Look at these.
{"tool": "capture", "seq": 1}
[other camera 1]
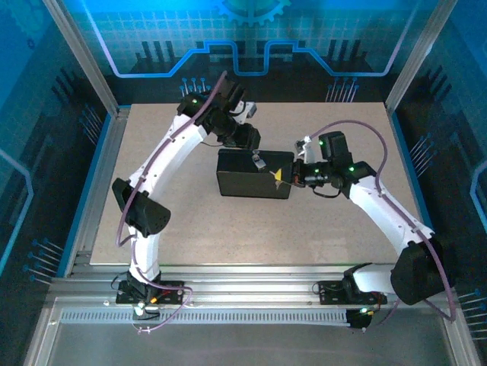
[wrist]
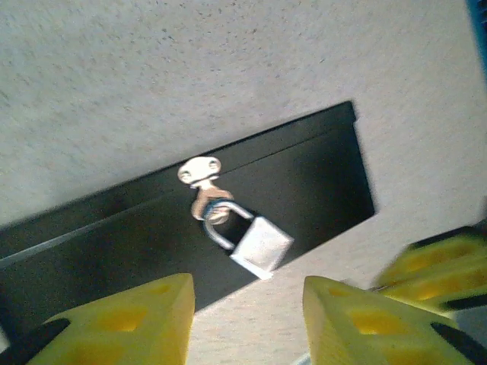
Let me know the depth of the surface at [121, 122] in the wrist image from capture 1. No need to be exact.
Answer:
approx. 0.31 meters
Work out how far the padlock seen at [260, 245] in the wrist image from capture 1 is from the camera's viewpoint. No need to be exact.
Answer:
approx. 0.17 meters
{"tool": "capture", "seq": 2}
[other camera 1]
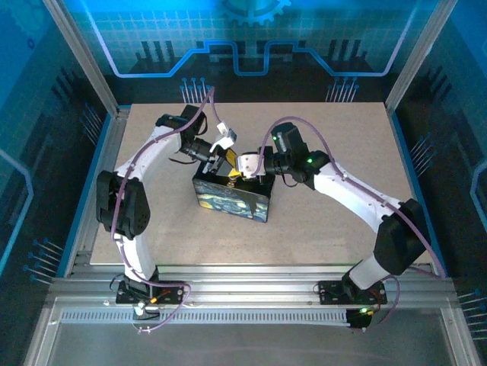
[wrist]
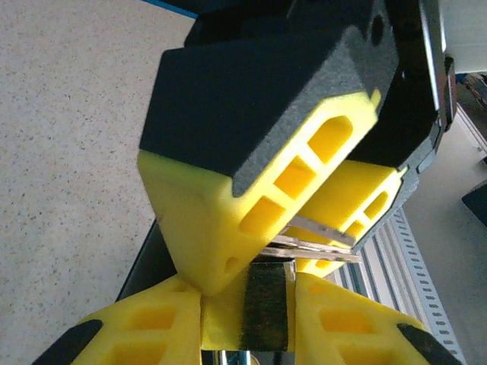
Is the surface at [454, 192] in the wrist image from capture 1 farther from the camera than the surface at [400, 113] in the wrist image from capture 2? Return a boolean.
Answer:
true
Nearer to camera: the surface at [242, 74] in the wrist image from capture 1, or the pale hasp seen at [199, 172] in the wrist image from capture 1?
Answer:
the pale hasp seen at [199, 172] in the wrist image from capture 1
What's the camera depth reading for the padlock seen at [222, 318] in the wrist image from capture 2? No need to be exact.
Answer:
approx. 0.08 meters
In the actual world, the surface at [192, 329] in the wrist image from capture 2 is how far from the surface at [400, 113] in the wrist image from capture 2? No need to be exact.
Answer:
approx. 0.09 meters
